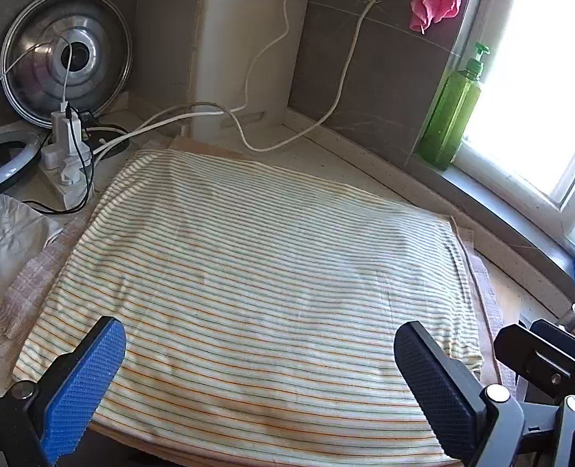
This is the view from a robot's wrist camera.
Prompt: Which one's nearer, the point at (199,262) or the point at (175,425)?
Response: point at (175,425)

Prompt: Find which of the point at (428,308) and the point at (436,384) lies farther from the camera.
Response: point at (428,308)

Prompt: The point at (12,47) is how far from the camera, in millimeters? No need to be exact.
Response: 373

Prompt: Which one is closer up, the point at (217,334) or the point at (155,440)?
Response: point at (155,440)

Prompt: Can you estimate how far the point at (12,47) is from the point at (428,308), in millimeters? No need to be exact.
Response: 822

Prompt: Measure the straight-line distance from the point at (155,440) to the point at (436,384). [millimeters] No need to be exact.
Response: 271

